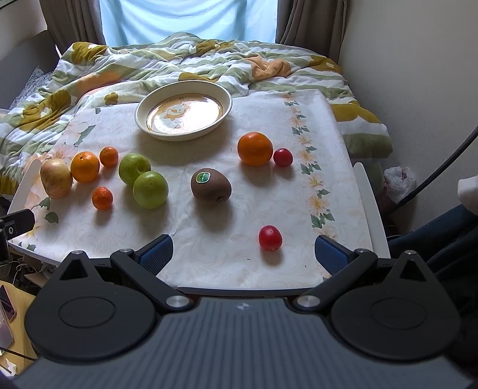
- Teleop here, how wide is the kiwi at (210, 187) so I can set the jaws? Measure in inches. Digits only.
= 2.2
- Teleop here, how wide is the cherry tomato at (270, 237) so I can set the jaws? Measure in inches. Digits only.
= 1.2
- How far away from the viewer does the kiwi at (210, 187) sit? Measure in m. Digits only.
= 0.290
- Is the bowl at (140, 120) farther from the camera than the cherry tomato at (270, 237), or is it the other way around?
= bowl
